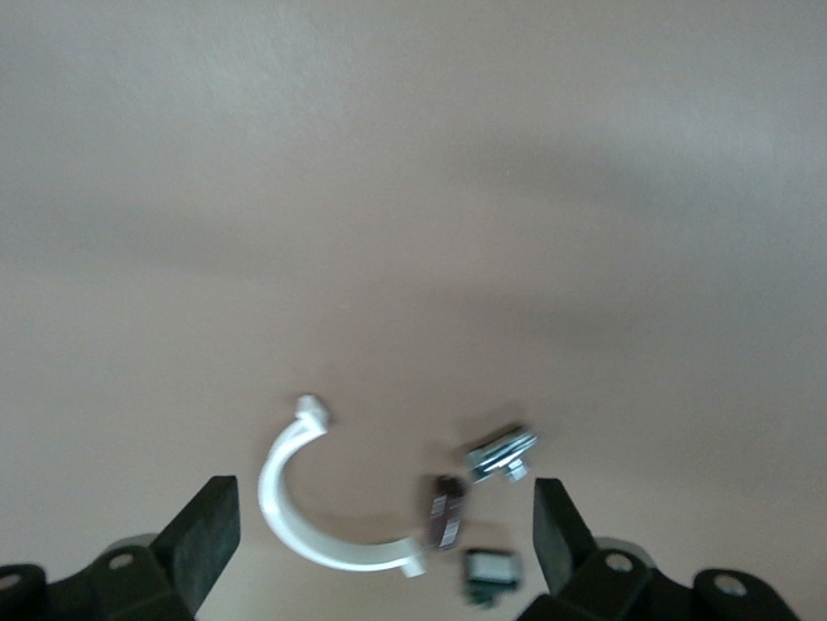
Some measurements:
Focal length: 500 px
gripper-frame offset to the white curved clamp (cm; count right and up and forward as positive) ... (-6.7, -18.2, +28.1)
